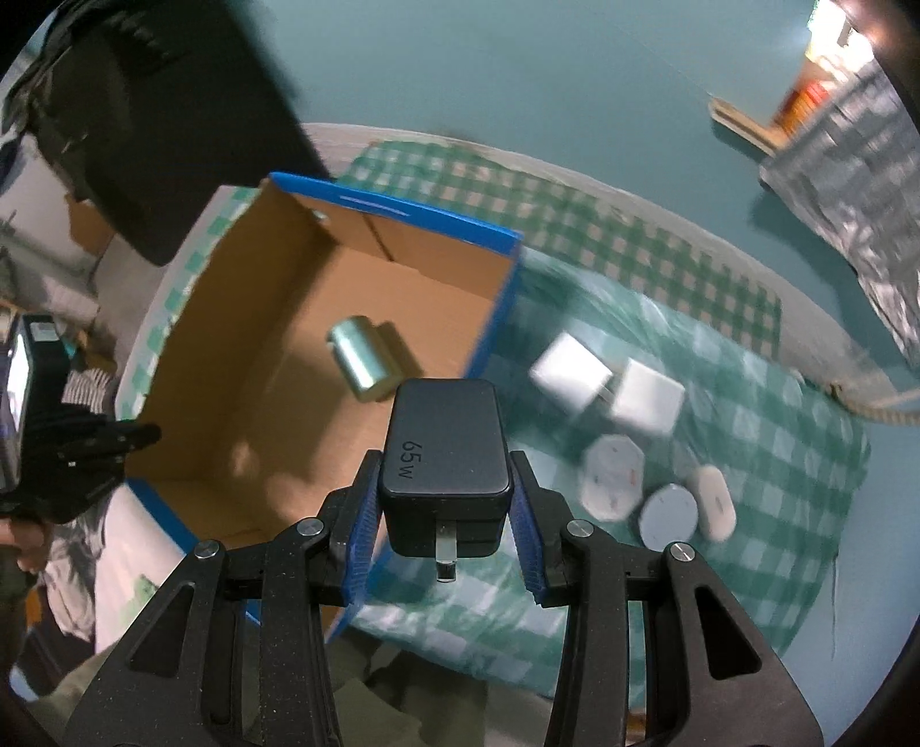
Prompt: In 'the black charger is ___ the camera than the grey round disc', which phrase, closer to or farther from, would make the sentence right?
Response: closer to

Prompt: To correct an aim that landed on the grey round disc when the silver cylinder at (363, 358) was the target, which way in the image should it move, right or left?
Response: left

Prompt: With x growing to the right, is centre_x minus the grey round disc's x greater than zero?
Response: no

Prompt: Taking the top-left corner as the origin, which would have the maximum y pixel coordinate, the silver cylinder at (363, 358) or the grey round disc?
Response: the grey round disc

